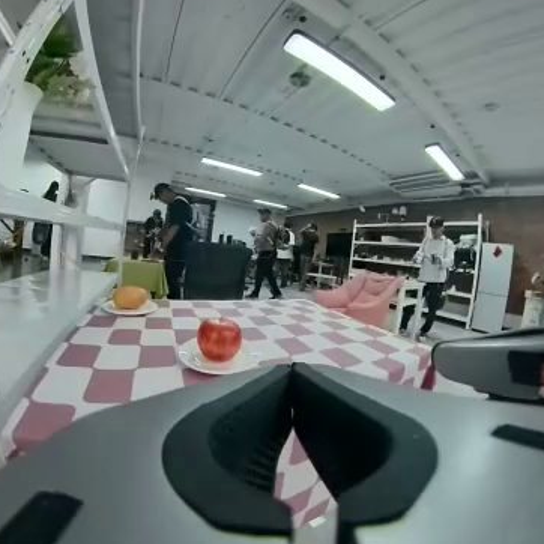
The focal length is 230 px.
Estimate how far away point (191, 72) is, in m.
2.000
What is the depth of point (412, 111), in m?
2.375
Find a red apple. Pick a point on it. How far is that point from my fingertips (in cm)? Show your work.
Where the fingertips would meet: at (307, 363), depth ≈ 11.0 cm
Red apple: at (218, 337), depth ≈ 36.0 cm
Forward = object depth - fingertip depth = 36.0 - 11.0 = 25.0 cm
Right of the fingertips ≈ -13.2 cm
Down from the fingertips ≈ 7.8 cm
Total distance = √(forward² + right² + down²) = √(25.0² + (-13.2)² + 7.8²) = 29.3 cm
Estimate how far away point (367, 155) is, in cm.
387.7
